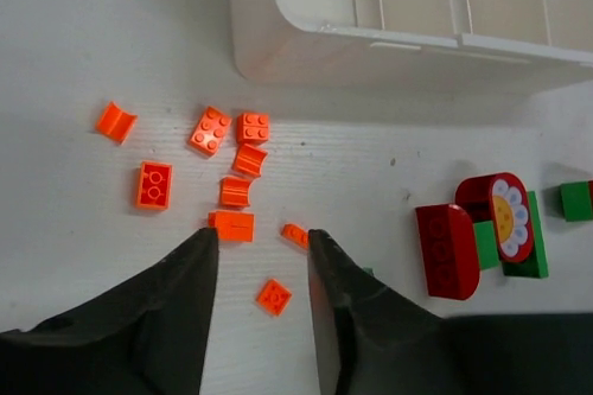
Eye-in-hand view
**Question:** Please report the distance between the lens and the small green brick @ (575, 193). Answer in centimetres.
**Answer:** 36.8 centimetres

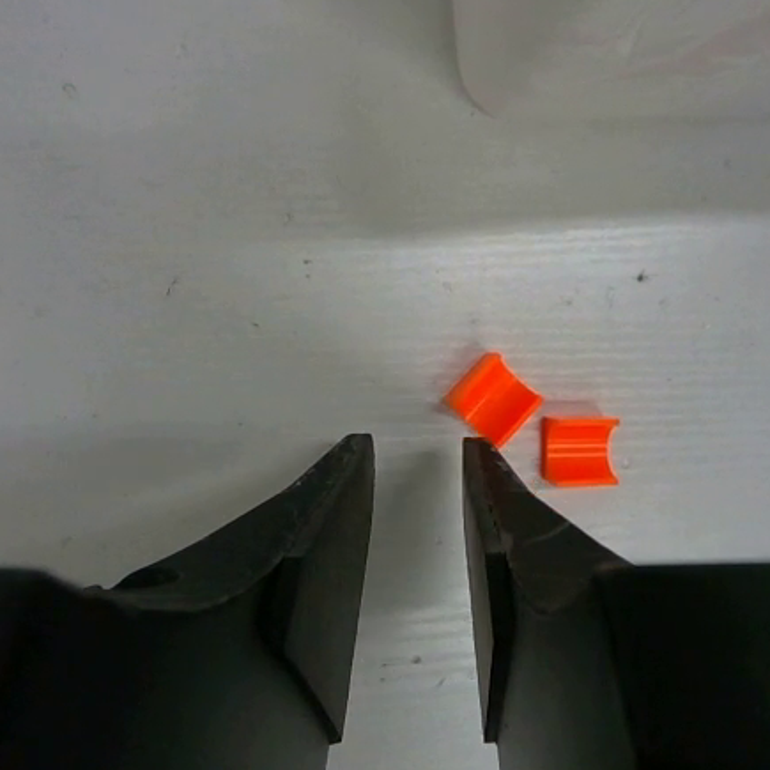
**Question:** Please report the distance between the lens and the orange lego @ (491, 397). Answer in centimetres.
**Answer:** 15.9 centimetres

